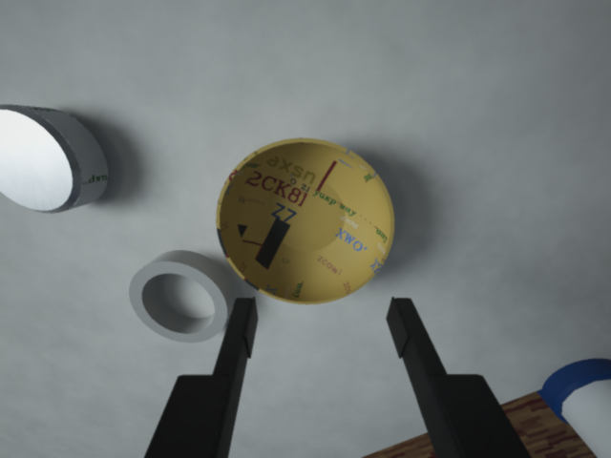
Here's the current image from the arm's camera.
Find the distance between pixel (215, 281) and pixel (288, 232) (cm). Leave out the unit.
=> 8.7
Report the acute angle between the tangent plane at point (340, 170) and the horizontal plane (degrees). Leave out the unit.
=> 36
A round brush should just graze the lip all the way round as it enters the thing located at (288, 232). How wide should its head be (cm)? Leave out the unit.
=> 13.3
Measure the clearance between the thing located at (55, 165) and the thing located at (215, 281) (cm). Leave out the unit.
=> 7.5
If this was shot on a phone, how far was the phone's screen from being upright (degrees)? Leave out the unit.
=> 68
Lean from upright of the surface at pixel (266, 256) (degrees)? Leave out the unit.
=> 54
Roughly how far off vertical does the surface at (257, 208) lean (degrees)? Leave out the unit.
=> 61
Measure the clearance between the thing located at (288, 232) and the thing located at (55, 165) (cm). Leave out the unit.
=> 11.6
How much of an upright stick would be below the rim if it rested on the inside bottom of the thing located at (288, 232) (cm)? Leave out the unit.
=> 3.7
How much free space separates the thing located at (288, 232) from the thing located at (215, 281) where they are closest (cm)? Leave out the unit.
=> 4.0
